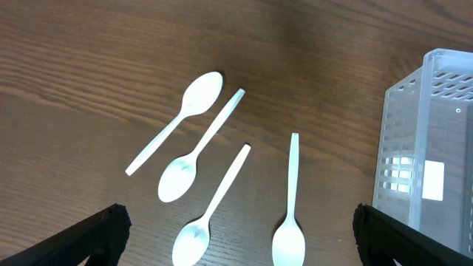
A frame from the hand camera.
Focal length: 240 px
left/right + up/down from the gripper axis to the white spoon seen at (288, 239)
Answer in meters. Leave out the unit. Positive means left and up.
-0.060, -0.165
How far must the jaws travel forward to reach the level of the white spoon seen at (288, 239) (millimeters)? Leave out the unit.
128
